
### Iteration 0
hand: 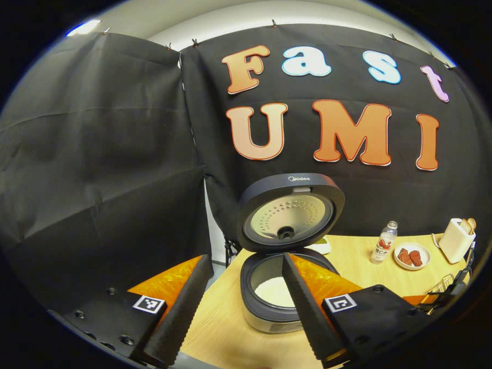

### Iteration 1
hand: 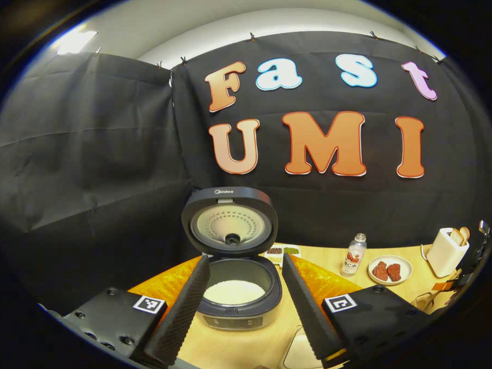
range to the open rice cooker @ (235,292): 432 millimetres
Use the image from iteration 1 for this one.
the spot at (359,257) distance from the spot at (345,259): 60 millimetres
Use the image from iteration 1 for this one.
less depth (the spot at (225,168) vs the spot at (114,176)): the spot at (114,176)
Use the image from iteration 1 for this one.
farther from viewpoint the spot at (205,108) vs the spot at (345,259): the spot at (205,108)
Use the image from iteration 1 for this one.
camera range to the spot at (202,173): 1152 millimetres
